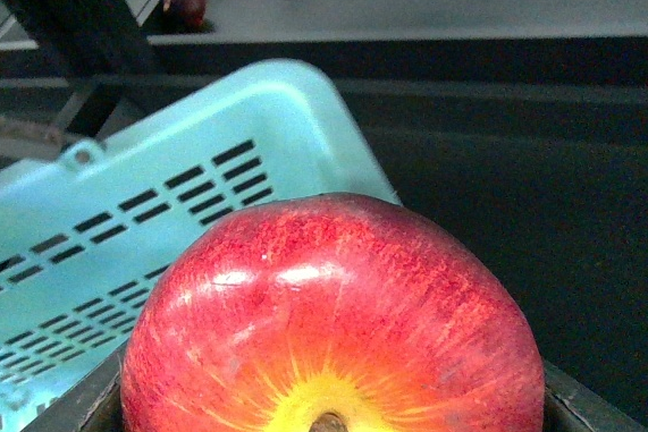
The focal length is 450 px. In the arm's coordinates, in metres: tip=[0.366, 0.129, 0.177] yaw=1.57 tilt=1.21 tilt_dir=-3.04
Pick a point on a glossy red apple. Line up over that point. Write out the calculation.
Glossy red apple: at (331, 356)
Spot straight below the gripper: (320, 350)
Error right in the image ≈ 0.007 m
Error up in the image ≈ -0.017 m
Image right, in the arm's axes = (cos(yaw), sin(yaw)) = (cos(1.57), sin(1.57)) = (0.001, 1.000)
Image up, in the arm's axes = (-sin(yaw), cos(yaw)) = (-1.000, 0.001)
Move = error right × image right + error up × image up = 0.007 × (0.001, 1.000) + (-0.017) × (-1.000, 0.001) = (0.017, 0.007) m
New position = tip + move = (0.366, 0.129) + (0.017, 0.007) = (0.383, 0.136) m
Distance to move = √(0.017² + 0.007²) = 0.018 m
Lined up before moving (within 0.02 m)? 0.018 < 0.02, so yes
